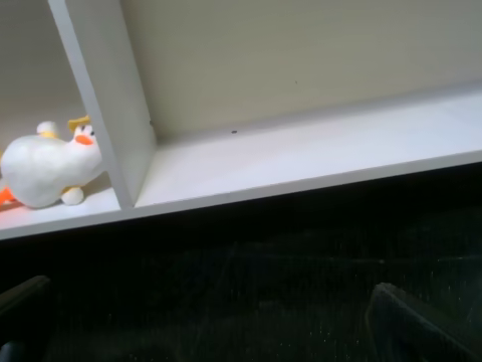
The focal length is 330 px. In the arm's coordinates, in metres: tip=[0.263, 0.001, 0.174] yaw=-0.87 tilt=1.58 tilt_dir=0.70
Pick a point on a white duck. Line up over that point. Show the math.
White duck: at (43, 172)
Spot straight below the gripper: below the picture
Gap right in the picture ≈ -0.179 m
Gap up in the picture ≈ 0.210 m
Picture right, in the arm's axes = (cos(yaw), sin(yaw)) = (cos(-0.87), sin(-0.87)) = (0.645, -0.764)
Picture up, in the arm's axes = (-sin(yaw), cos(yaw)) = (0.764, 0.645)
Move = gap right * picture right + gap up * picture up = -0.179 * (0.645, -0.764) + 0.210 * (0.764, 0.645) = (0.045, 0.272) m
Goal = tip + move = (0.263, 0.001) + (0.045, 0.272) = (0.308, 0.273) m
Length of the move = sqrt(0.045^2 + 0.272^2) = 0.276 m
Lined up to begin with (within 0.02 m)? 0.276 >= 0.02, so no
